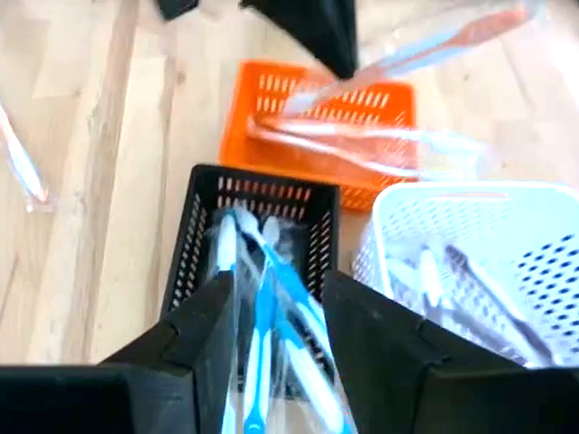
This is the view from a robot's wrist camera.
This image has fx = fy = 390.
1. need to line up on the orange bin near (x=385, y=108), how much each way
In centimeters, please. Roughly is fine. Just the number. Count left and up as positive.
(-12, +3)
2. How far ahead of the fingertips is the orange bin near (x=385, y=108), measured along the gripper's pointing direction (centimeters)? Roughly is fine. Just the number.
26
